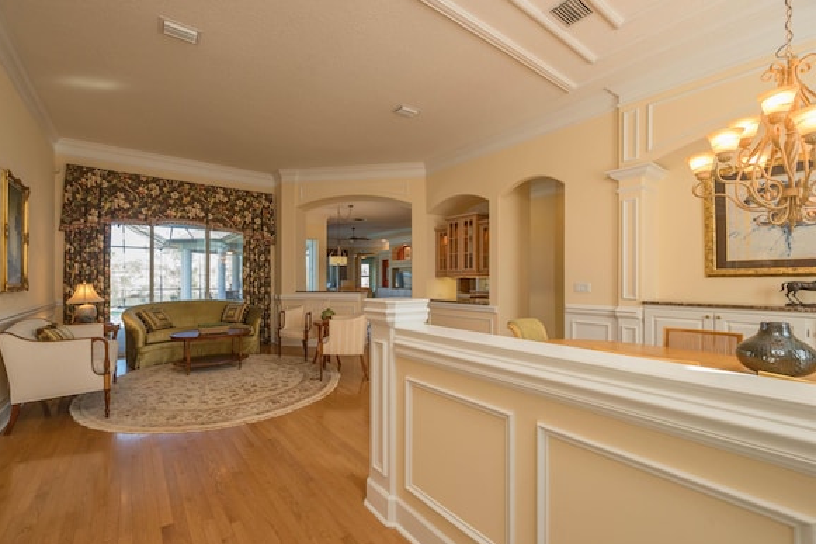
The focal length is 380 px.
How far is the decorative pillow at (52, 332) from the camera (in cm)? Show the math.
Edge pixels: (35, 334), (73, 334)
Actual size ~ 32.7 cm
Apparent size = 73 - 35 = 38 px
Depth = focal length * actual size / apparent size = 380 * 32.7 / 38 = 327.0 cm
